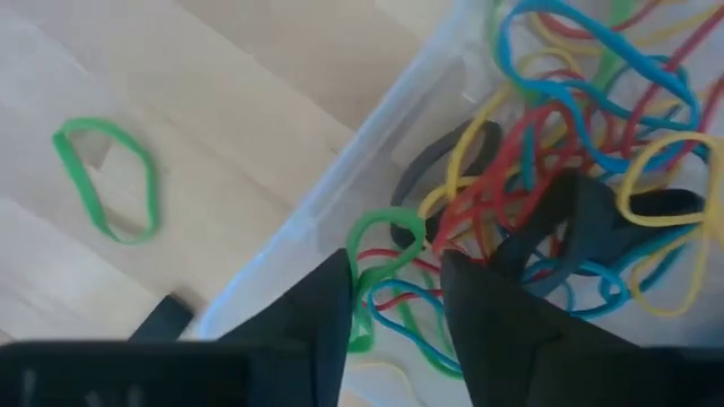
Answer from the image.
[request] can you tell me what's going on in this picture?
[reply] a black gripper is reaching into a clear container full of colorful rubber bands, with another green band lying outside it on the left.
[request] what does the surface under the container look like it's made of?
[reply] it looks like light-colored wood.
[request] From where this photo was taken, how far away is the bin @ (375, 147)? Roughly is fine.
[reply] 6 inches or so.
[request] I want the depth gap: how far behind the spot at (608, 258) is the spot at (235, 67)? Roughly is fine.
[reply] Roughly 1 inch.
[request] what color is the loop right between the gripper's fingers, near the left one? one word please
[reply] green
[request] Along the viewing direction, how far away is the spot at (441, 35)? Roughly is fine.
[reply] Its depth is about 6 inches.
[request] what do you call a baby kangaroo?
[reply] a joey
